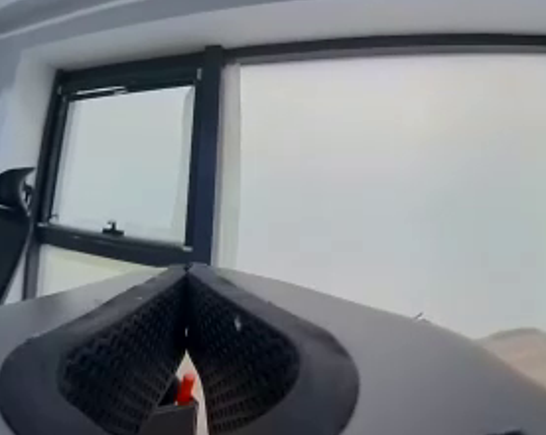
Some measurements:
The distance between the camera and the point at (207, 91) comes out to 1.097 m.
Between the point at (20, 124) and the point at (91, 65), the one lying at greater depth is the point at (91, 65).
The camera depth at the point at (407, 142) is 1.119 m.
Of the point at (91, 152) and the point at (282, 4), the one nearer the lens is the point at (282, 4).
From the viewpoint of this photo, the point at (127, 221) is 1.240 m away.
